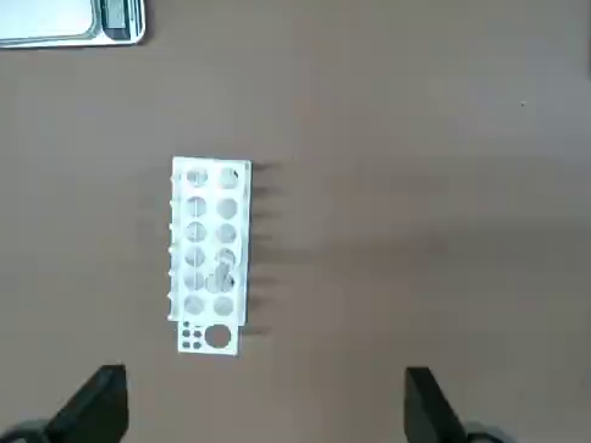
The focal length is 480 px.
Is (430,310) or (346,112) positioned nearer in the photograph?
(346,112)

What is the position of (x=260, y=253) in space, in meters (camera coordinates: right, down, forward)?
(-0.046, 0.042, 0.630)

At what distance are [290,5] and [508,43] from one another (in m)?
0.277

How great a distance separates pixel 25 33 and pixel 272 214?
1.207ft

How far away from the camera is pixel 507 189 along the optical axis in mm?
620

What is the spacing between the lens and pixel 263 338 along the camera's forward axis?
648mm

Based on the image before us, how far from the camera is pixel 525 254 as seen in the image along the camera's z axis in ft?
2.080

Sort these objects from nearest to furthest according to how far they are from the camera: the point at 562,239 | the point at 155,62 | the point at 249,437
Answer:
1. the point at 155,62
2. the point at 562,239
3. the point at 249,437

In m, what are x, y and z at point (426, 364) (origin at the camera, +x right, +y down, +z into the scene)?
(0.182, 0.198, 0.657)

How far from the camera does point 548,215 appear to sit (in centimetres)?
62.6

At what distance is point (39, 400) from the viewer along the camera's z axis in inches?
25.94

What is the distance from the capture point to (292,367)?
0.656 m

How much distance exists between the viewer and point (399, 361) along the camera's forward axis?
2.153ft

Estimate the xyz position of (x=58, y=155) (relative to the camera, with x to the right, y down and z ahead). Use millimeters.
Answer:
(-306, -85, 606)

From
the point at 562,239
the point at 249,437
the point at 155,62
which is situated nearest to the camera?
the point at 155,62

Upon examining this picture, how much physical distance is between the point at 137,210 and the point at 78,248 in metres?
0.095

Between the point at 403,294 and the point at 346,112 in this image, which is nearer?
the point at 346,112

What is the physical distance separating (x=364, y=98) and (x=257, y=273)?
10.53 inches

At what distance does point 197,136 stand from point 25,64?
0.761 ft

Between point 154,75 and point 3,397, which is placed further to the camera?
point 3,397

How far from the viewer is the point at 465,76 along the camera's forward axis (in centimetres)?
59.6

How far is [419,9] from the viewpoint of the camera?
0.583 m

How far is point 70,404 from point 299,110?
0.524 metres
